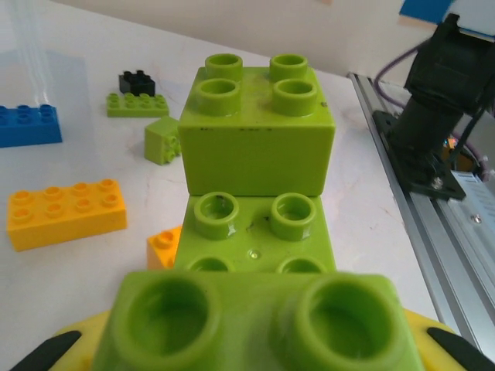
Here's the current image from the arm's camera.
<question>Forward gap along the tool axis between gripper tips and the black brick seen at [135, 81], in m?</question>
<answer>0.290 m</answer>
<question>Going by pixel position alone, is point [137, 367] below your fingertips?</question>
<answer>yes</answer>
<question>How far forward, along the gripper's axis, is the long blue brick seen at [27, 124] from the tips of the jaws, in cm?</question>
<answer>17.2 cm</answer>
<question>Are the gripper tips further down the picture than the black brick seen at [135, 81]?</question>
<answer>yes</answer>
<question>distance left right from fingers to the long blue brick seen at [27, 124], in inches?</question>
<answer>left: 7.2 in</answer>
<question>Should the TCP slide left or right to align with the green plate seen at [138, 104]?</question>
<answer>left</answer>
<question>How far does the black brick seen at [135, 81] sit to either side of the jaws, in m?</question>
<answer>left: 0.131 m</answer>
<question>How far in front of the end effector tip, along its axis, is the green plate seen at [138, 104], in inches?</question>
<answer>10.3 in</answer>
